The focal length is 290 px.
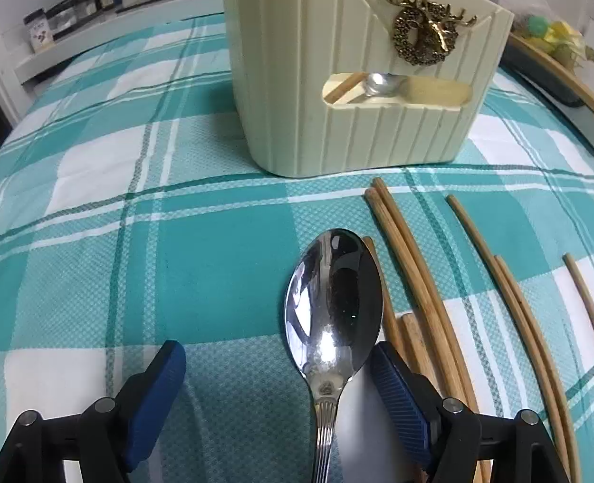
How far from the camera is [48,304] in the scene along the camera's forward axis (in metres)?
0.116

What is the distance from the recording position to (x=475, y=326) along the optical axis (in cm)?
12.0

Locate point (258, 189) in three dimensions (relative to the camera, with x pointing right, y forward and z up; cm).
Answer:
(-2.1, 16.3, 2.9)

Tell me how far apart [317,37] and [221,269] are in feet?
0.367

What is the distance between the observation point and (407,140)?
0.529ft

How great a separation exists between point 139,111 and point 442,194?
25.2 cm

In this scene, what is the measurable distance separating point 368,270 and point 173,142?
0.159 metres

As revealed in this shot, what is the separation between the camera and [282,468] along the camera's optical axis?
0.086 m

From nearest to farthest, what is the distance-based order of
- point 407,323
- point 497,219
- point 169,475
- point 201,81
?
point 169,475
point 407,323
point 497,219
point 201,81

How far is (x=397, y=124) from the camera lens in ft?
0.488

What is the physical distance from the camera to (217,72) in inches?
10.24

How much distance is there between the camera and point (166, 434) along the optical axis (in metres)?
0.089

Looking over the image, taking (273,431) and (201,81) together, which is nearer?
(273,431)

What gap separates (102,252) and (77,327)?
4.4 cm

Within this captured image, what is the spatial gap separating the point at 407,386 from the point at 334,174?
0.408 feet

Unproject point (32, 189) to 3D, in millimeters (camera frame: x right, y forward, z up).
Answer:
(-217, 167, 51)

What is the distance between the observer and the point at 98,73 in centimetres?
30.1

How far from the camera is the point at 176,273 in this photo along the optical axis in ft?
0.429

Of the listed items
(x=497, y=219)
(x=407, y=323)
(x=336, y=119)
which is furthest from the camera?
(x=497, y=219)

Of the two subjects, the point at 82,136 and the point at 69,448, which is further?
the point at 82,136

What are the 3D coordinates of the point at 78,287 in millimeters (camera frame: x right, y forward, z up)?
(-115, 123, -22)

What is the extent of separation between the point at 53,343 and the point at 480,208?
262mm

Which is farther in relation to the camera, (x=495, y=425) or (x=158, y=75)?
(x=158, y=75)
